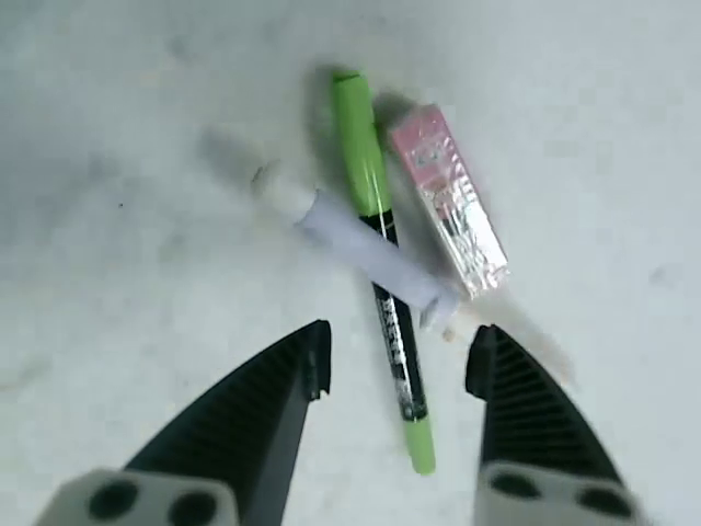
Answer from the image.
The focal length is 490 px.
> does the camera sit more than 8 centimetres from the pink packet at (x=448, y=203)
Yes.
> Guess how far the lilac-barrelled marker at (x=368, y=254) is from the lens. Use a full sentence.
The z-distance from the camera to the lilac-barrelled marker at (x=368, y=254) is 15.4 centimetres.
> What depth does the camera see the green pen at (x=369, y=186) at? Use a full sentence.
The camera is separated from the green pen at (x=369, y=186) by 15.2 centimetres.
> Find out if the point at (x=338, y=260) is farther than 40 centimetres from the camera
No.
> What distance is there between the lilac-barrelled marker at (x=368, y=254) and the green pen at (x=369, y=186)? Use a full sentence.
The real-world distance between the lilac-barrelled marker at (x=368, y=254) and the green pen at (x=369, y=186) is approximately 2.1 centimetres.
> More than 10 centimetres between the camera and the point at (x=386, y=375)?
Yes.
